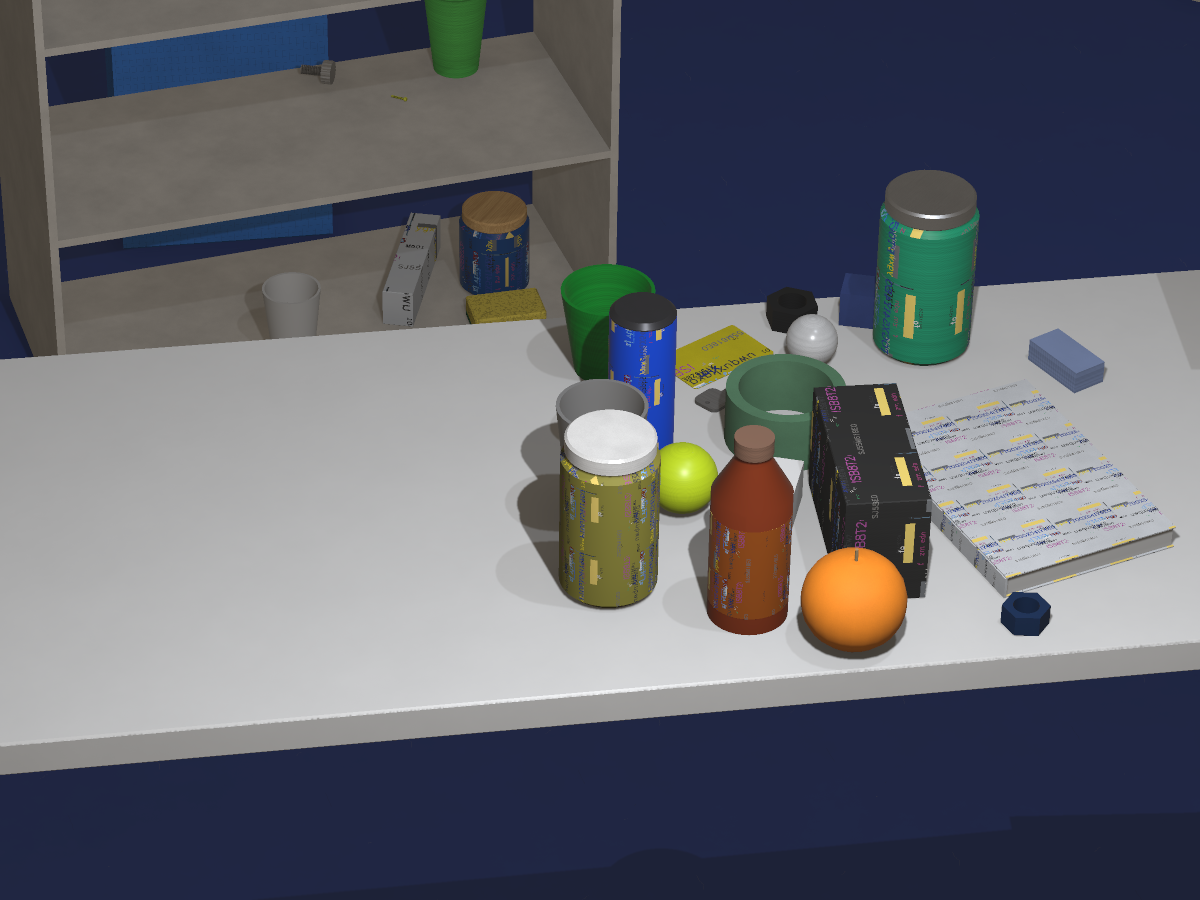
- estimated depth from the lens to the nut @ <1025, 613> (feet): 10.4
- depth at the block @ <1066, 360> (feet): 11.3
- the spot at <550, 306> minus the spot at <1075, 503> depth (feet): 6.2
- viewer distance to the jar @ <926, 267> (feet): 11.2
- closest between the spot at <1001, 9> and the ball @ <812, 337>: ball @ <812, 337>
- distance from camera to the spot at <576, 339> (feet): 11.2
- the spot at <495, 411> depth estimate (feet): 11.2
